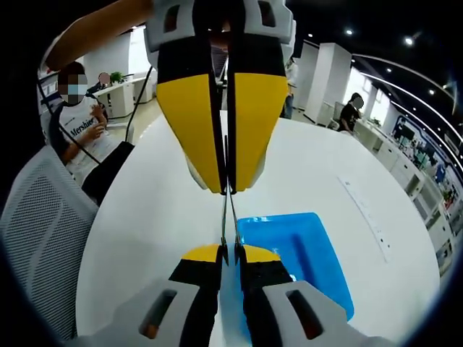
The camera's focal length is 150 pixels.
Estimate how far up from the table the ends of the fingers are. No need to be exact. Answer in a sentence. The fingertips are 8 cm off the table.
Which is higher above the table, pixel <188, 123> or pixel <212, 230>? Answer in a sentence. Of pixel <188, 123> and pixel <212, 230>, pixel <188, 123> is higher.
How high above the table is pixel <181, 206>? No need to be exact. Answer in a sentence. Pixel <181, 206> is 0 cm above the table.
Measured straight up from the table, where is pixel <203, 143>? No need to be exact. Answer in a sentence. Relative to the table, the height of pixel <203, 143> is 17 cm.
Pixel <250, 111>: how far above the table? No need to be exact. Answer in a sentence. Measured up from the table, pixel <250, 111> is at 19 cm.
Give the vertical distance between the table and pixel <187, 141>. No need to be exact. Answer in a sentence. Pixel <187, 141> is 17 cm above the table.
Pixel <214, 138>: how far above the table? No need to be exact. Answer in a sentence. Pixel <214, 138> is 18 cm above the table.
